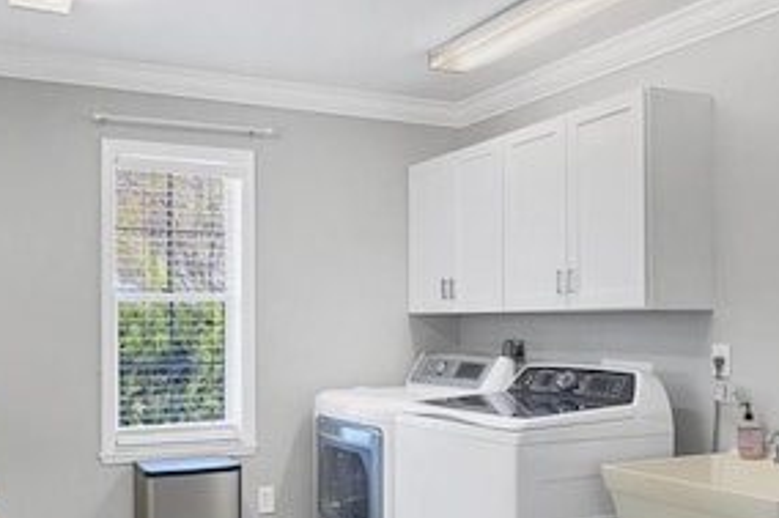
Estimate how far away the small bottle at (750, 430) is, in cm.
279.4
